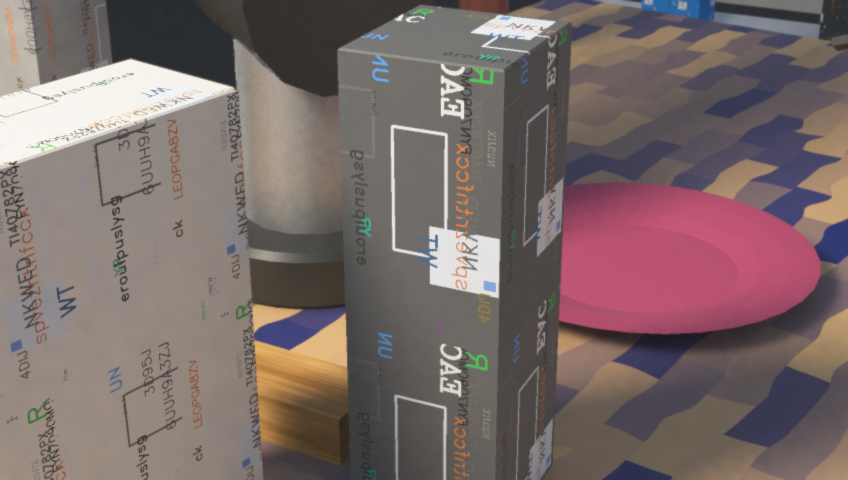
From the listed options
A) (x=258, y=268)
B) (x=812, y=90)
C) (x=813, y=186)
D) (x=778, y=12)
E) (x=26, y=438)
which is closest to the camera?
(x=26, y=438)

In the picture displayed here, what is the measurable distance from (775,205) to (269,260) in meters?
0.355

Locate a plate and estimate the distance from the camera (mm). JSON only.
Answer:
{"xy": [676, 260], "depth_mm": 791}

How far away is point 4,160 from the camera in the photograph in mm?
415

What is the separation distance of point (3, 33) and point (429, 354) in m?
0.390

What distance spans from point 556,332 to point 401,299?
0.088m

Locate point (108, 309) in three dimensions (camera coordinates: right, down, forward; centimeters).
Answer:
(-11.0, 2.4, 46.0)

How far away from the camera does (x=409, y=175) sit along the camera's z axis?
0.490m

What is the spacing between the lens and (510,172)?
18.94 inches

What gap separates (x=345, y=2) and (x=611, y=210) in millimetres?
253

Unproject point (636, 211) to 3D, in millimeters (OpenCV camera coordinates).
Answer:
(137, -18, 848)

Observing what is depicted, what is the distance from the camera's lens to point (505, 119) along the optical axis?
46.7cm

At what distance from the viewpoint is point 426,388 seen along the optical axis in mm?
525

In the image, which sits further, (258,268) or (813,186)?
(813,186)

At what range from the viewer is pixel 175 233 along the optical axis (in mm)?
476

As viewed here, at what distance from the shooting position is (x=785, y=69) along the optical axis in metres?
1.157

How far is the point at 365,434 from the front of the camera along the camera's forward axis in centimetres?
54.8

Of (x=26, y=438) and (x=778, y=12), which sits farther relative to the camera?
(x=778, y=12)
